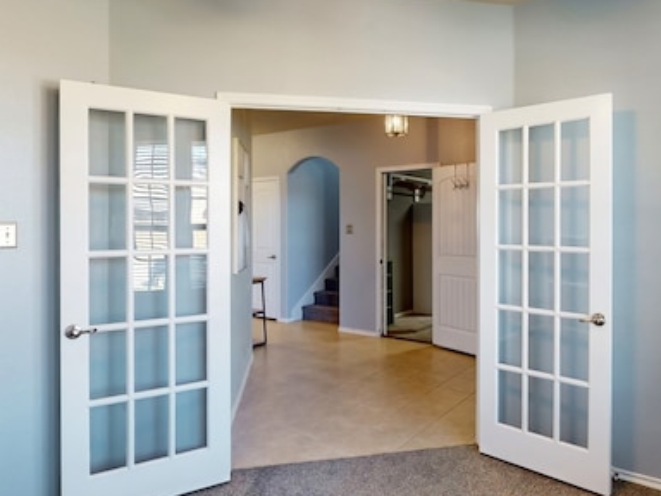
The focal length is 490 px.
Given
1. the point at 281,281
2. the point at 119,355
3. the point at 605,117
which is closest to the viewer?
the point at 605,117

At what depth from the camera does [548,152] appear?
258cm

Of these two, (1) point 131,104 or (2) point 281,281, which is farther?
(2) point 281,281

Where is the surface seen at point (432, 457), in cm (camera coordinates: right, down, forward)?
(62, 123, 291)

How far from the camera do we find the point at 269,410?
383 centimetres

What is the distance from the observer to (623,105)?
94.3 inches

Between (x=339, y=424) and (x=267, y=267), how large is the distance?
13.3ft

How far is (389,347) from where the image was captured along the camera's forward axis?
18.5 feet

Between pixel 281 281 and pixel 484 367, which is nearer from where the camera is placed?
pixel 484 367

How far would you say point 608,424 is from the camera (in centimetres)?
232

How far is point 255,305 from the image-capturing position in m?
7.54

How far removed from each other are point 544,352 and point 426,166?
332cm

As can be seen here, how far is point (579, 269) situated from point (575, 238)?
0.17 metres

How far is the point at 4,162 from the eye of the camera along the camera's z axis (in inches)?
95.2

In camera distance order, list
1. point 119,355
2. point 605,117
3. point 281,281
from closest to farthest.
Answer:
point 605,117 → point 119,355 → point 281,281

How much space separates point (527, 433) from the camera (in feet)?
8.76

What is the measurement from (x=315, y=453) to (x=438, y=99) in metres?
2.25

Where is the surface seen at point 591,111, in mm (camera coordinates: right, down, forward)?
(1325, -695, 2288)

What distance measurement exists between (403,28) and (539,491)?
2653mm

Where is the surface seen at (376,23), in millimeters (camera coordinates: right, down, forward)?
(277, -1316, 2812)

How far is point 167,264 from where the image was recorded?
8.70 ft

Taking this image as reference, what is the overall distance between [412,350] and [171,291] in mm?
3380
